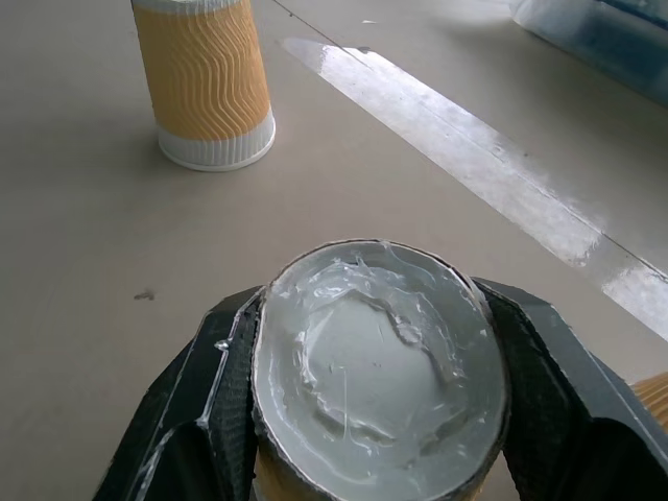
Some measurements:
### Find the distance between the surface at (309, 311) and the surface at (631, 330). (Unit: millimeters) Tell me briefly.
The distance from the surface at (309, 311) to the surface at (631, 330) is 176 millimeters.

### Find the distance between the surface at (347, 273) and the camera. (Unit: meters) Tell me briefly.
The camera sees the surface at (347, 273) at a depth of 0.093 meters.

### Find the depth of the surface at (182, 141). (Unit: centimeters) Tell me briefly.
The z-distance from the camera to the surface at (182, 141) is 22.4 centimeters.

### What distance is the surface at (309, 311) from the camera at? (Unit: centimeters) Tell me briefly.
From the viewpoint of this photo, the surface at (309, 311) is 8.7 centimeters away.

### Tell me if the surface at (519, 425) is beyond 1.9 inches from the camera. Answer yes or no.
Yes.

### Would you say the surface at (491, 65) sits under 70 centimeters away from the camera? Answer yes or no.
Yes.

